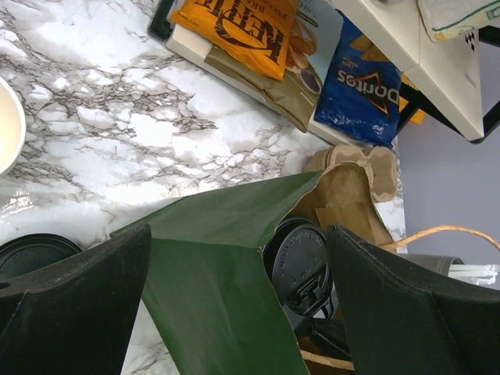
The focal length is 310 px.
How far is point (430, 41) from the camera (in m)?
0.401
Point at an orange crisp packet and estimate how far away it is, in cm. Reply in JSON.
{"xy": [234, 31], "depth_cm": 40.3}
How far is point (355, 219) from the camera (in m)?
0.229
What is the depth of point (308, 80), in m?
0.496
